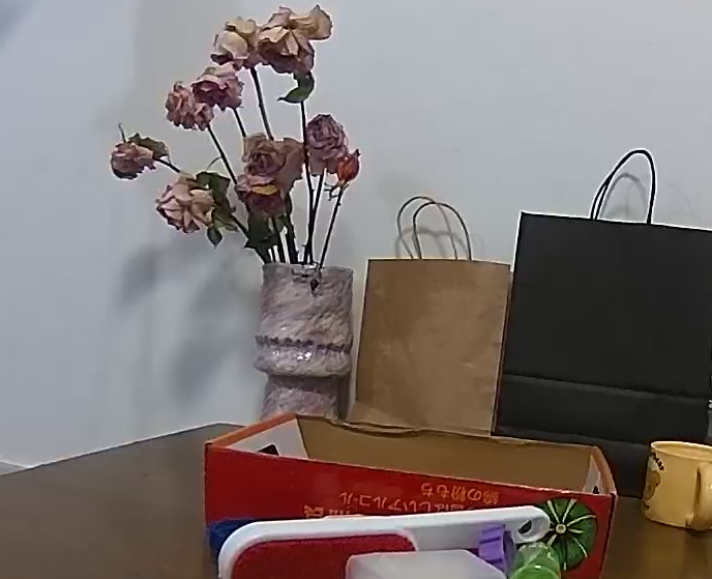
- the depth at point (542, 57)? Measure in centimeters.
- Around 103.4 centimeters.
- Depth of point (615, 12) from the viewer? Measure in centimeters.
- Roughly 100.0 centimeters.
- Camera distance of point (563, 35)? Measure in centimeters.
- Estimated at 102.5 centimeters.
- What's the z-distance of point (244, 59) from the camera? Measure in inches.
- About 37.6 inches.
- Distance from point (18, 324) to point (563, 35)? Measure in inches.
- 42.1 inches or so.
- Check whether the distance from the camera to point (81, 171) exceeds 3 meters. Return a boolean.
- False
